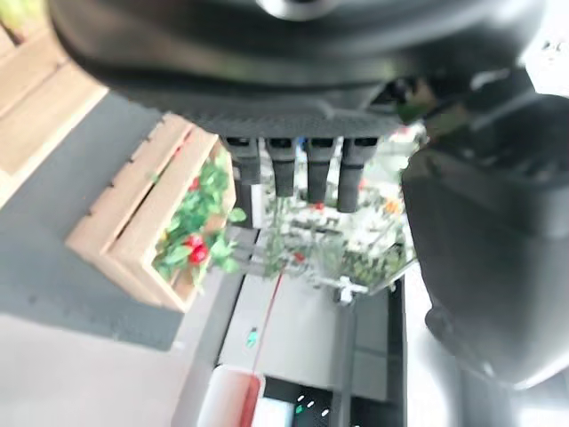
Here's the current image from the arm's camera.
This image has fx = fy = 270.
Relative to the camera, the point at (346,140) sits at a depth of 13.2 cm.
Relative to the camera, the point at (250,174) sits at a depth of 15.2 cm.
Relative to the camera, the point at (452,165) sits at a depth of 6.4 cm.
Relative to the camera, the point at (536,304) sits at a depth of 6.4 cm.
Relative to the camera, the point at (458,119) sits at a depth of 6.3 cm.
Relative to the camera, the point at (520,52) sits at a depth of 4.8 cm.
